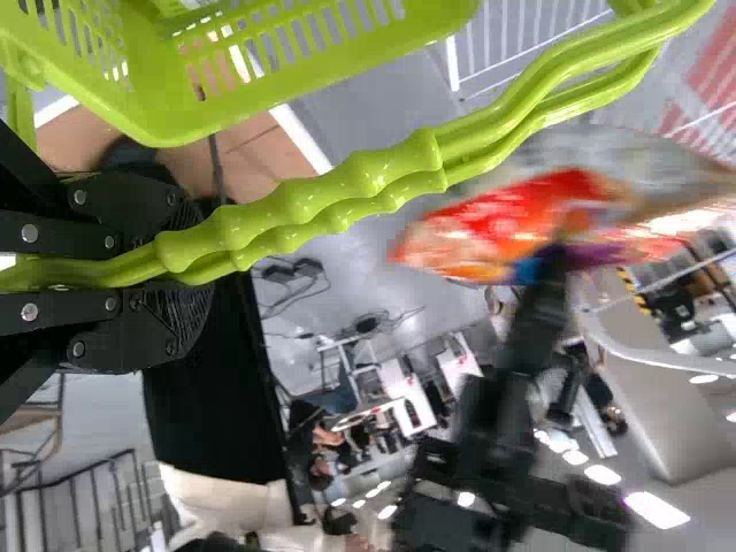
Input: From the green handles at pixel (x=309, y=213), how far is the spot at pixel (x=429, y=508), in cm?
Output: 30.6 cm
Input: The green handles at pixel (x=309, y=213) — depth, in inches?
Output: 5.5 in
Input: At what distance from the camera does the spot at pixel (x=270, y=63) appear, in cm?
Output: 35.6 cm
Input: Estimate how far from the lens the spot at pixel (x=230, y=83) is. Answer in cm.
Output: 35.5 cm
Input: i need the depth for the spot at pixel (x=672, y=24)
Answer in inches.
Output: 6.3 in
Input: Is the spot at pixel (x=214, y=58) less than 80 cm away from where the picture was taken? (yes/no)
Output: yes
